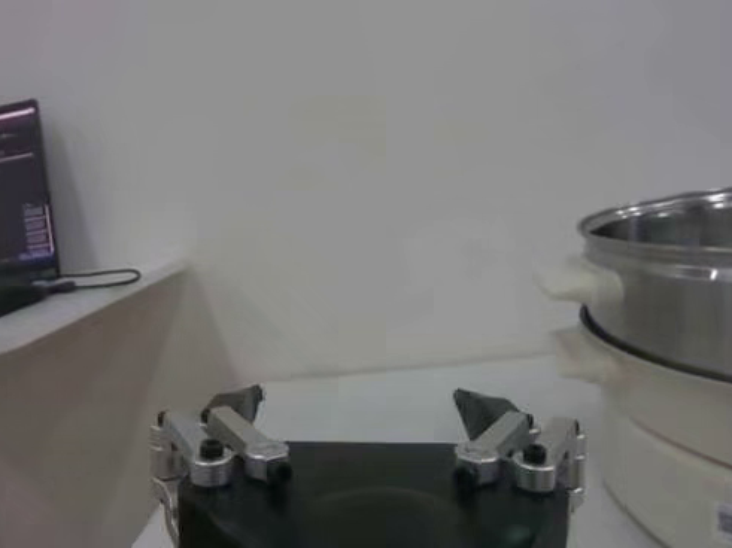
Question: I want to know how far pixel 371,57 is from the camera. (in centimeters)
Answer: 65.3cm

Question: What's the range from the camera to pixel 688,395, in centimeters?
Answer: 30.6cm

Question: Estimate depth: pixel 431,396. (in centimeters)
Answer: 61.9cm

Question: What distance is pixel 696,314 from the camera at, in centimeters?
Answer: 29.3cm

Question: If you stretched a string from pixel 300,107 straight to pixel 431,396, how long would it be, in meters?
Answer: 0.424m

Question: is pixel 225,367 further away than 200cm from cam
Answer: nope

